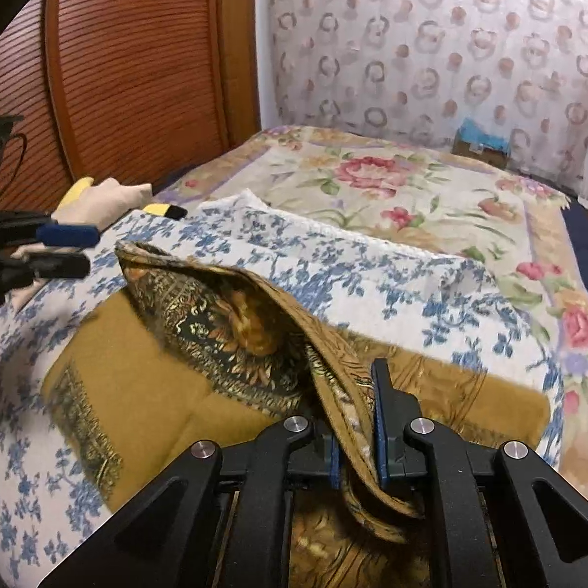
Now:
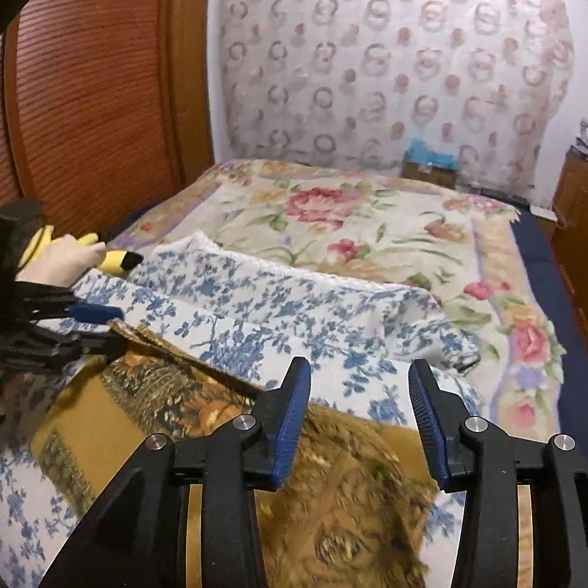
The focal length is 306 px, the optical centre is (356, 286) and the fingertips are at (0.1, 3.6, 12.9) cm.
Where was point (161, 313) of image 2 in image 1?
[213, 250]
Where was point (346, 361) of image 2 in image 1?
[426, 309]
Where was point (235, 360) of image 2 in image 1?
[299, 299]
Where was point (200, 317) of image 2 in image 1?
[259, 254]
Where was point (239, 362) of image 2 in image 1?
[304, 301]
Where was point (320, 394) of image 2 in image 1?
[397, 340]
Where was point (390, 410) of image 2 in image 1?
[473, 364]
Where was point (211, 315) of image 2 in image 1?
[271, 252]
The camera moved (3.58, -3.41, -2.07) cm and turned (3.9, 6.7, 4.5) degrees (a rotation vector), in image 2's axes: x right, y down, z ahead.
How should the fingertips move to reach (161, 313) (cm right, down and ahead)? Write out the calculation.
In image 1: (213, 250)
Lens distortion: too large to triangulate
Depth by eye ≈ 27.7 cm
Right of the camera ≈ -20.7 cm
Down from the camera ≈ 2.9 cm
Offset = (right, down, depth) − fingertips = (-20.7, 2.9, 27.7) − (0.1, 3.6, 12.9) = (-20.8, -0.7, 14.8) cm
Between the fingers? no
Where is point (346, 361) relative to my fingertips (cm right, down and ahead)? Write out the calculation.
In image 1: (426, 309)
Lens distortion: small
Without the rotation = (426, 309) rotated by (-3.9, -6.7, -4.5) degrees = (392, 325)
Parallax in x = 392 − 346 = 46 px
Pixels from centre = 392 − 356 = 36 px
Depth = (focal length × move right − pixels from centre × move ahead) / parallax = (306 × 3.58 − 36 × (-2.07)) / 46 = (1095.48 − (-74.52)) / 46 = 1170 / 46 = 25.4 cm
Right of the camera = (x − centre x) × depth / focal length = (346 − 356) × 25.4 / 306 = -0.8 cm
Down from the camera = (y − centre y) × depth / focal length = (361 − 286) × 25.4 / 306 = 6.2 cm
Offset = (right, down, depth) − fingertips = (-0.8, 6.2, 25.4) − (0.1, 3.6, 12.9) = (-0.9, 2.6, 12.5) cm
Between the fingers? no
